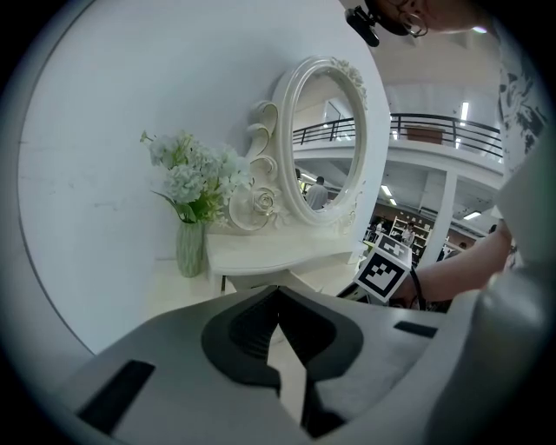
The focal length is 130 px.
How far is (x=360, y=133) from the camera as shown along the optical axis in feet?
1.676

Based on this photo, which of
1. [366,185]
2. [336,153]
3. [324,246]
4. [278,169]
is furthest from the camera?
[336,153]

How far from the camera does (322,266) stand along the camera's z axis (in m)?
0.474

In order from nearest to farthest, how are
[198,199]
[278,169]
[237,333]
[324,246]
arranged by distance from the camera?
[237,333], [198,199], [278,169], [324,246]

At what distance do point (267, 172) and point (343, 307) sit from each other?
11.80 inches

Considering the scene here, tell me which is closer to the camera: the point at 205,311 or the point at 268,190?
the point at 205,311

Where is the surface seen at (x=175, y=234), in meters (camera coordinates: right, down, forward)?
(-0.242, 0.028, 0.266)

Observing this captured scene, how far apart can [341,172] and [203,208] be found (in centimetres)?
420.4

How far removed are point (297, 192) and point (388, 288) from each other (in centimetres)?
30.4

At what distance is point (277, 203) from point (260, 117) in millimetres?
218

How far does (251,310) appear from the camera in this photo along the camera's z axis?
0.071 m

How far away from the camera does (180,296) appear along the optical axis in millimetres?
200

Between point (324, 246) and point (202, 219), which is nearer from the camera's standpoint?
point (202, 219)

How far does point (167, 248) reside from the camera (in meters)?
0.262

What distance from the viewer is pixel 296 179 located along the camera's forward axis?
35.0cm

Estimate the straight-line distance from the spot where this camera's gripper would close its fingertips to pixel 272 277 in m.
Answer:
0.185

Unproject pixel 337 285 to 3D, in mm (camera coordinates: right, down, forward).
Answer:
(189, 200, 372)

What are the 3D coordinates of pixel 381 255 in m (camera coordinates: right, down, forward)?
(0.153, 0.048, 0.160)

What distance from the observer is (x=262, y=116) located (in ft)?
0.817

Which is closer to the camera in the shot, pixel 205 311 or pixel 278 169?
pixel 205 311

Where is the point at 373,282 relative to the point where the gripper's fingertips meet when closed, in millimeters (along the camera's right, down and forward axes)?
(138, 37, 54)

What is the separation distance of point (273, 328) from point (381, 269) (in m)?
0.171

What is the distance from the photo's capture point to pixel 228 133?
264 millimetres

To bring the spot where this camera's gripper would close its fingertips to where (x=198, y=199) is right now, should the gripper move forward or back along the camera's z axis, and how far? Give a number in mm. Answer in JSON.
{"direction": "forward", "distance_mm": 64}

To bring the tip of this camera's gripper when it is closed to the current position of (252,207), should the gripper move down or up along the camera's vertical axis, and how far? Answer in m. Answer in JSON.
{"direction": "up", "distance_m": 0.090}

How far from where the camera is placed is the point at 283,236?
408 mm

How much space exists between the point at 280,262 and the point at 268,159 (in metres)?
0.229
